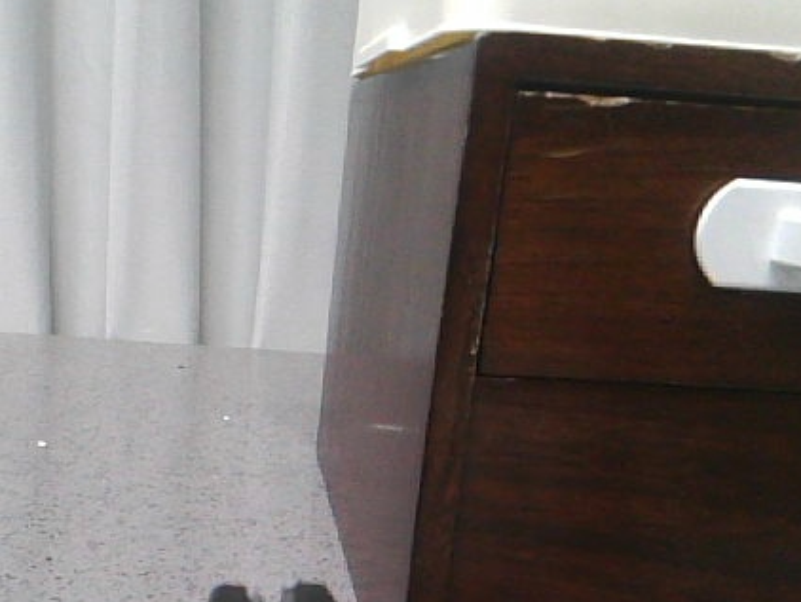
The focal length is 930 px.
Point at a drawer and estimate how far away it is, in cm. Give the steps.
Location: (602, 295)
Edge pixels: (679, 383), (694, 100)
Span in pixels = √((694 - 679)² + (383 - 100)²) = 283 px
Actual span ≈ 7.9 cm
Distance = focal length × actual span / span in pixels = 930 × 7.9 / 283 = 26.0 cm
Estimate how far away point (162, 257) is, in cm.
75.4
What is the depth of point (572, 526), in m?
0.28
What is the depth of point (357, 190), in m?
0.44
